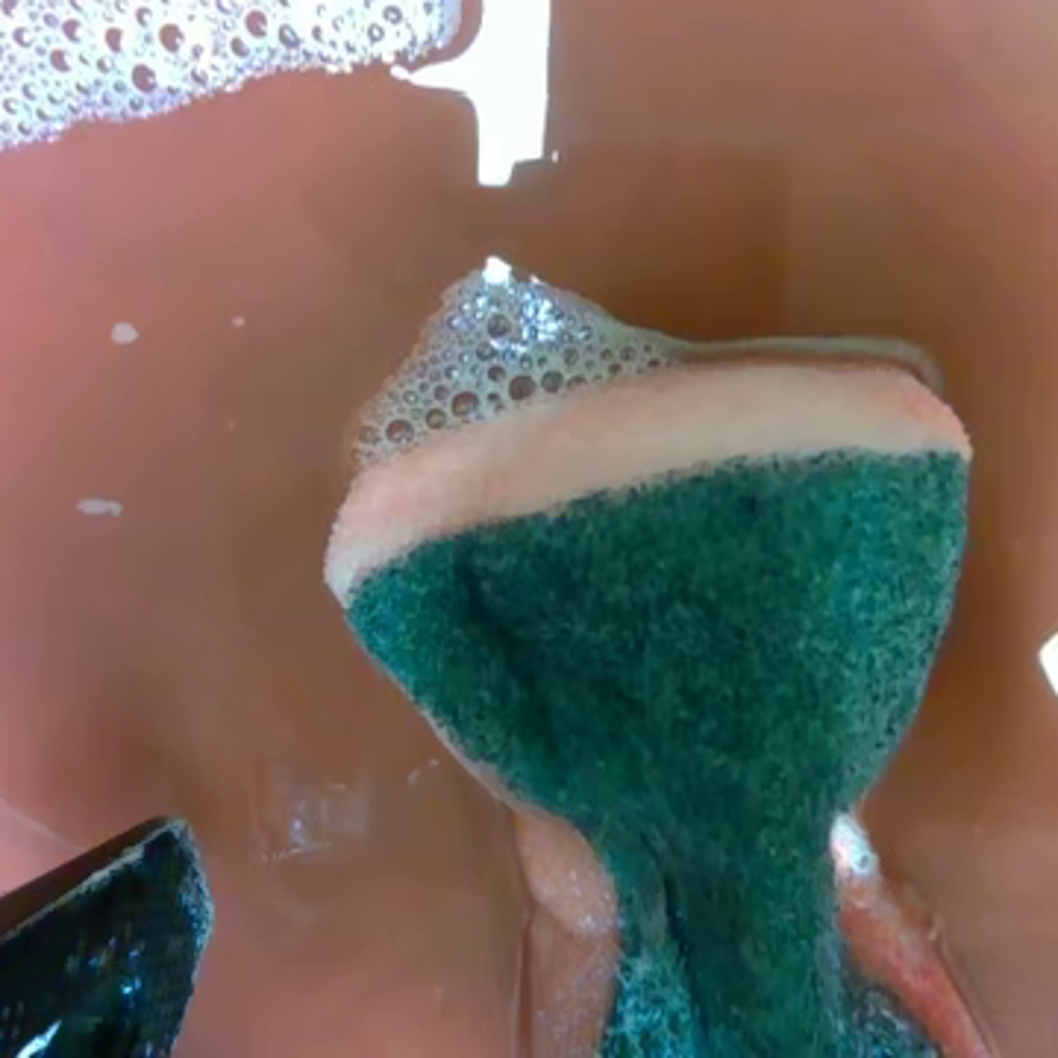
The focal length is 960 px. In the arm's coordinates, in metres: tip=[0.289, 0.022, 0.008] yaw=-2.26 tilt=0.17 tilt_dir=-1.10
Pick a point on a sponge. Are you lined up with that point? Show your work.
Sponge: at (668, 662)
Going straight down, the gripper lands at: (653, 875)
Gap right in the picture ≈ 0.001 m
Gap up in the picture ≈ 0.028 m
Picture right, in the arm's axes = (cos(yaw), sin(yaw)) = (cos(-2.26), sin(-2.26)) = (-0.636, -0.772)
Picture up, in the arm's axes = (-sin(yaw), cos(yaw)) = (0.772, -0.636)
Move = gap right × picture right + gap up × picture up = 0.001 × (-0.636, -0.772) + 0.028 × (0.772, -0.636) = (0.021, -0.019) m
Target = tip + move = (0.289, 0.022) + (0.021, -0.019) = (0.310, 0.003) m
Distance to move = √(0.021² + (-0.019)²) = 0.028 m
Lined up (within 0.02 m)? 0.028 ≥ 0.02, so no
